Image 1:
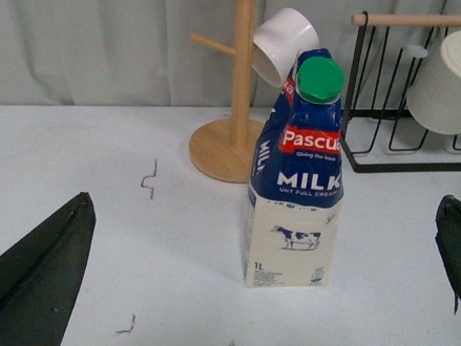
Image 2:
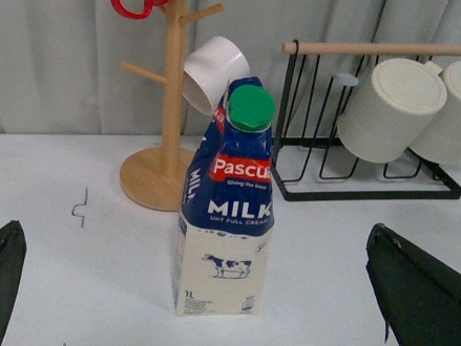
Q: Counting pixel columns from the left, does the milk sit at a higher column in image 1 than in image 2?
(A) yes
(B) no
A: A
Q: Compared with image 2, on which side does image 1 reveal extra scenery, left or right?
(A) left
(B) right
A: A
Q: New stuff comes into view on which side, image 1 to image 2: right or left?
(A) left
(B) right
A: B
